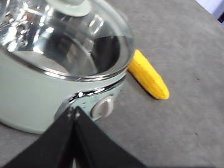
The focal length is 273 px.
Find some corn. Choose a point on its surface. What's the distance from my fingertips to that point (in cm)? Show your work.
Where the fingertips would meet: at (73, 115), depth ~ 13.3 cm
Corn: at (149, 75), depth ~ 55.0 cm
Forward = object depth - fingertip depth = 55.0 - 13.3 = 41.7 cm
Right of the fingertips ~ 15.3 cm
Down from the fingertips ~ 0.3 cm
Total distance = sqrt(forward**2 + right**2 + down**2) = sqrt(41.7**2 + 15.3**2 + 0.3**2) = 44.4 cm
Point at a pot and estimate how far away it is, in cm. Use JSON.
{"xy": [26, 90], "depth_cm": 31.8}
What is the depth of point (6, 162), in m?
0.357
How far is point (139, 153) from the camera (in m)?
0.444
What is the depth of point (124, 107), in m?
0.509
